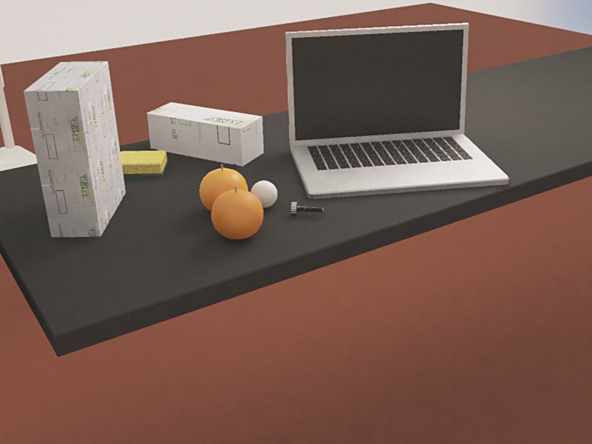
the bolt at pixel <303, 209> z-depth (m): 1.0
more distant of the box at pixel <206, 133> / point <59, 274>: box at pixel <206, 133>
point <468, 152> to the box at pixel <206, 133> straight line (m): 0.4
the laptop at pixel <382, 112>–point <268, 334> distance (m): 1.0
the laptop at pixel <382, 112> depth estimate (m): 1.3
viewer distance to point <268, 334> (m): 2.1
camera distance point <276, 35> minus point <468, 152> (m): 4.6
depth at the sponge at pixel <143, 163> (m): 1.2
